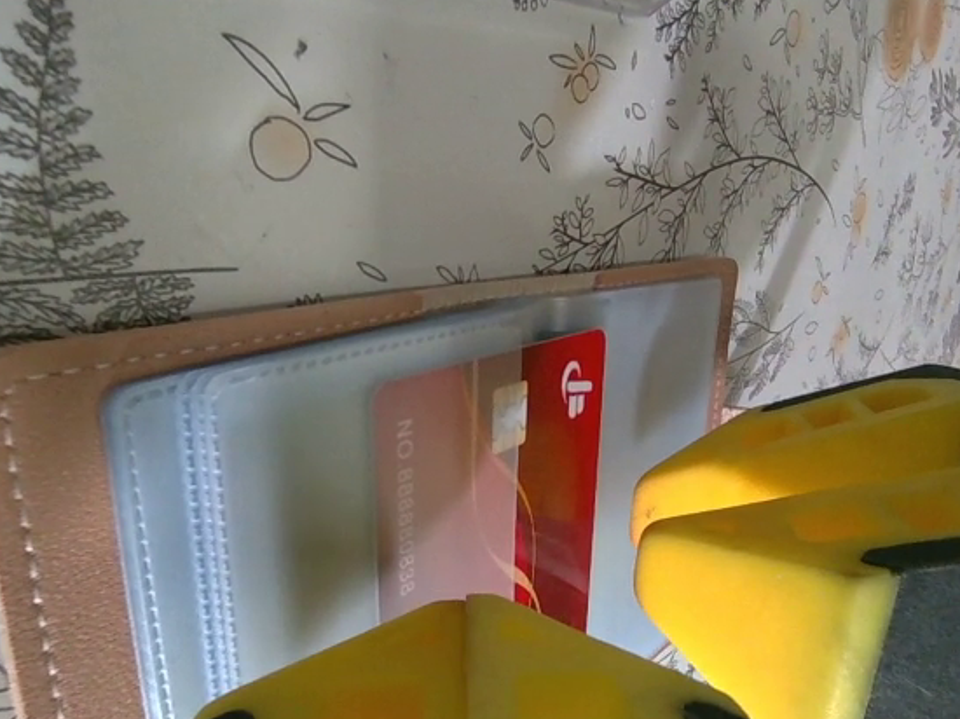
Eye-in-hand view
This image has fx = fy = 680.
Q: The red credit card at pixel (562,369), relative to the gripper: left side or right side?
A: Right.
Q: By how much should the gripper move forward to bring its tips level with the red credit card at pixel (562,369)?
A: Approx. 4 cm.
